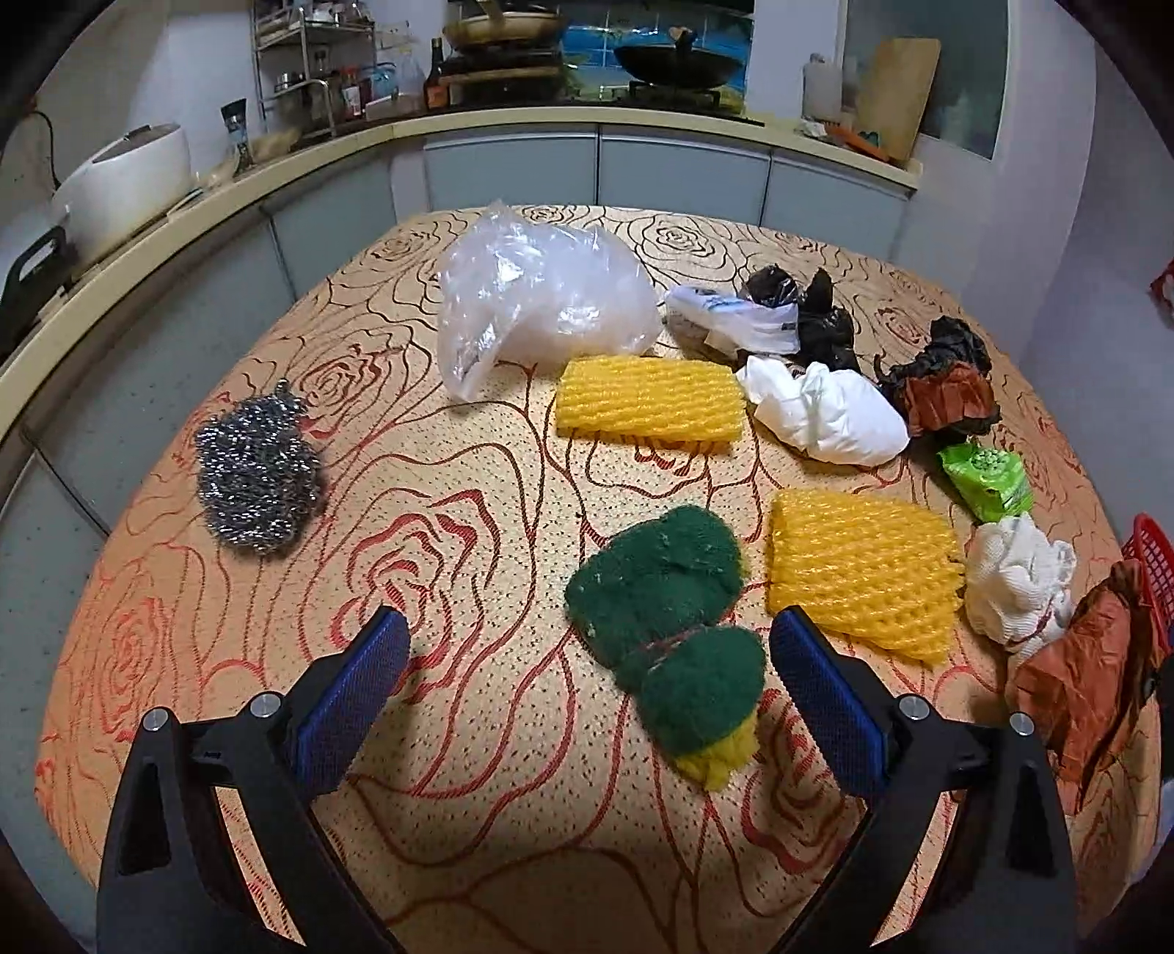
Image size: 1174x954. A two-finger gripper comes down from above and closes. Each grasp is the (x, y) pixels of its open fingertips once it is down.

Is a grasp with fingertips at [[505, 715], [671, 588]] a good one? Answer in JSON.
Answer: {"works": false, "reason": "finger_hits_object"}

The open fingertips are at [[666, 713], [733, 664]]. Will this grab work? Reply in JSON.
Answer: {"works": false, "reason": "too_narrow"}

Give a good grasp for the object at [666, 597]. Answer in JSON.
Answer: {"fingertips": [[537, 561], [798, 686]]}

